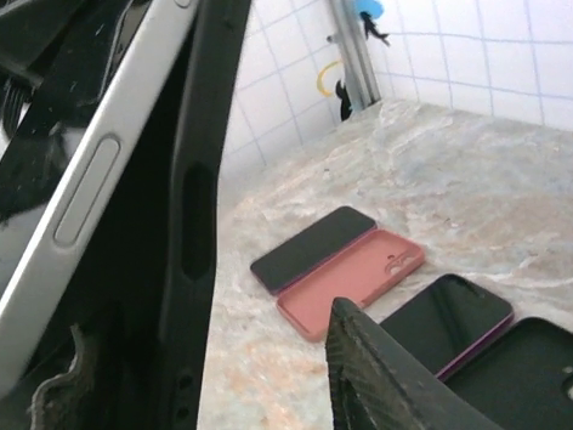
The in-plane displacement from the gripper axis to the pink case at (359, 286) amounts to 5 inches to the right and 10 inches down.
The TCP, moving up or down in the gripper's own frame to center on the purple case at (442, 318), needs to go 9 inches down.
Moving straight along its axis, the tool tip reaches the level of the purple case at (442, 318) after 9 inches.
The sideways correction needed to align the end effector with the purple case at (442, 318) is 7 inches to the right.
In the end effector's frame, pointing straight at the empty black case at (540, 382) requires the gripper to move down.
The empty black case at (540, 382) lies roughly 13 inches from the fingertips.
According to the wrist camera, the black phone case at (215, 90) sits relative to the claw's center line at 2 inches up.
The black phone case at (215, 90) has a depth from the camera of 3 inches.
